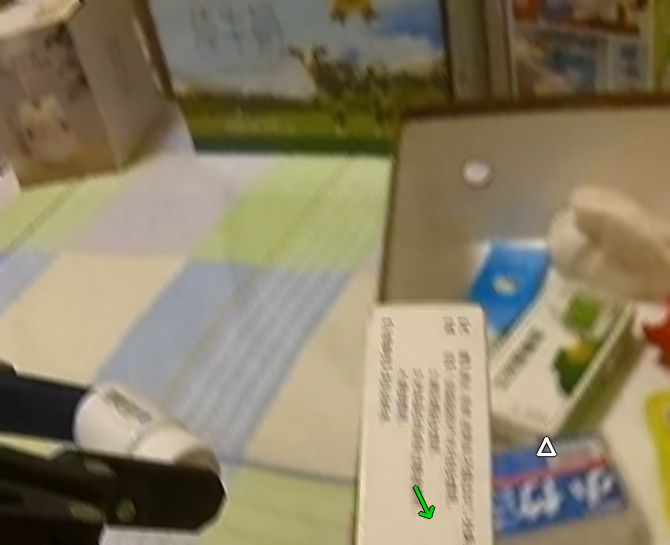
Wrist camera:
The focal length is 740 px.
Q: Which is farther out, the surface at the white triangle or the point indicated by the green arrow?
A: surface at the white triangle
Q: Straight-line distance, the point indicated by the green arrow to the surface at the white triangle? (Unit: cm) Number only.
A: 24.0
